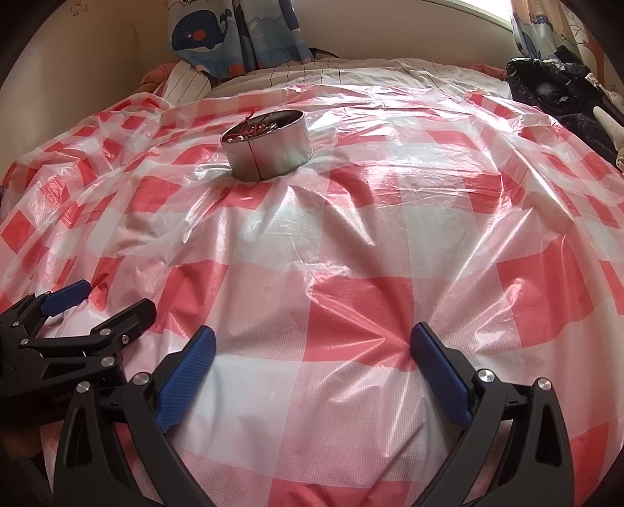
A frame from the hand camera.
### Could you check if the point at (414, 214) is closer to the camera than 10 inches?
yes

### Could you check if the point at (353, 391) is closer to the camera than 8.2 inches?
yes

### Could you check if the point at (282, 189) is closer to the camera than 20 inches?
yes

### Could you check if the point at (267, 147) is closer to the camera than 6.3 inches?
no

### Could you check if the point at (412, 105) is closer to the camera than 20 inches?
yes

### Could you check if the point at (411, 421) is closer to the camera than 2.1 inches?
no

### Calculate the distance from the point at (412, 105) to the point at (282, 189). I need it in inches. A rough figure will do. Digits only.
12

### How much distance lies between the point at (267, 147) and the point at (507, 248), point to point (inches)? A rough figure will do. Digits only.
9

